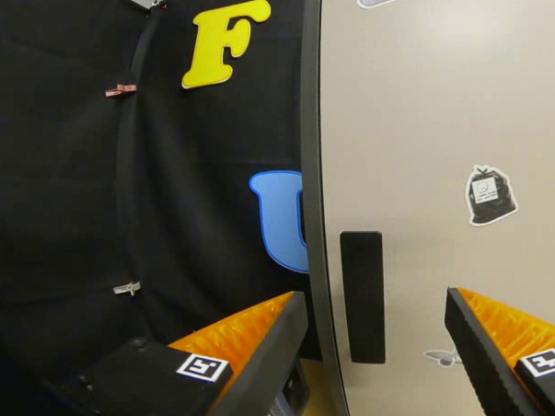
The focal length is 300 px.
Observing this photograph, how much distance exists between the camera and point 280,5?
2.147 feet

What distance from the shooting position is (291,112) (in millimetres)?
677

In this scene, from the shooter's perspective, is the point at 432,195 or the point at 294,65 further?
the point at 294,65

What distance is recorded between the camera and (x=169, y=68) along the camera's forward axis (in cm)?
77.7

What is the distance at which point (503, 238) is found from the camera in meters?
0.184

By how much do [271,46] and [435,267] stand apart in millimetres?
716

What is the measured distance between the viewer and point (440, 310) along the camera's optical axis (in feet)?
0.706

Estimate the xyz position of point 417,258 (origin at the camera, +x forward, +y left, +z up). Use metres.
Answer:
(0.215, -0.106, -0.048)

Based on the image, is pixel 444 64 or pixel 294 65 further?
pixel 294 65

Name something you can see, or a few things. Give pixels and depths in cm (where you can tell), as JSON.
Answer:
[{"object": "tall beige shoe cabinet", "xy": [495, 131], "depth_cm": 17.3}, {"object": "black vertical handle", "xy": [363, 296]}]

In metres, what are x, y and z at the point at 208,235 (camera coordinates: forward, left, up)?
(0.786, 0.186, -0.084)

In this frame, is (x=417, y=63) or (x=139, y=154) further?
(x=139, y=154)

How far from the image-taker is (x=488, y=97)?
6.71 inches

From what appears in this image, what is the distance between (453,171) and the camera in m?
0.193

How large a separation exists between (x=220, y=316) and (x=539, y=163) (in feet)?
2.814

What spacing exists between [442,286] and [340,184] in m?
0.128

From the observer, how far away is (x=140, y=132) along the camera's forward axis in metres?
0.813

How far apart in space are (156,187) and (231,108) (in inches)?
12.88
